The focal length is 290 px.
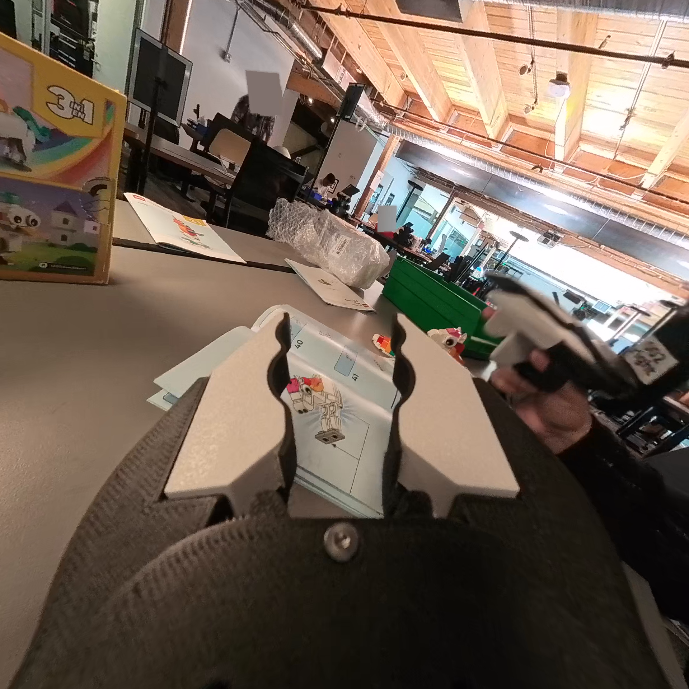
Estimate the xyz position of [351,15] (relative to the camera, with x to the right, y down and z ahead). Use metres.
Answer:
(0.083, -4.139, 3.634)

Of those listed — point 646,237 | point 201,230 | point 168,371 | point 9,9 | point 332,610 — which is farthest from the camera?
point 646,237

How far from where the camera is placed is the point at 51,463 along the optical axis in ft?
0.425

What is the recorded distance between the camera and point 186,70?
1.494 m

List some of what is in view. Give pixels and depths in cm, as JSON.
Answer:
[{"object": "open instruction booklet", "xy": [335, 417], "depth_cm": 22.5}, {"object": "table", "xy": [93, 354], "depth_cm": 18.7}, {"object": "green bin", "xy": [429, 298], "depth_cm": 63.1}]

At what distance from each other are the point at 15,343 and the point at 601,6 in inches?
124.36

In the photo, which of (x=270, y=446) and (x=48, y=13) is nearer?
(x=270, y=446)

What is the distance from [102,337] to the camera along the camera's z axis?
202 millimetres

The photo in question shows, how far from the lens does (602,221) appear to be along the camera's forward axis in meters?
4.954

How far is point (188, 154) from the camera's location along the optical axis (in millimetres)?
2141

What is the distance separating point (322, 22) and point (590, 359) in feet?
22.505

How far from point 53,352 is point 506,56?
5.832m

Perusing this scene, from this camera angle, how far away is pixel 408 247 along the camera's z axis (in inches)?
188.52

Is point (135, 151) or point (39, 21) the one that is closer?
point (135, 151)

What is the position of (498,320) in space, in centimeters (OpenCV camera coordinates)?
(15.4, -2.4, 29.0)

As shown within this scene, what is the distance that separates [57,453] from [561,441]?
37.0cm

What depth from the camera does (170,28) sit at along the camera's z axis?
341.0cm

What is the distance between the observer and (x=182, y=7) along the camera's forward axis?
3.366 meters
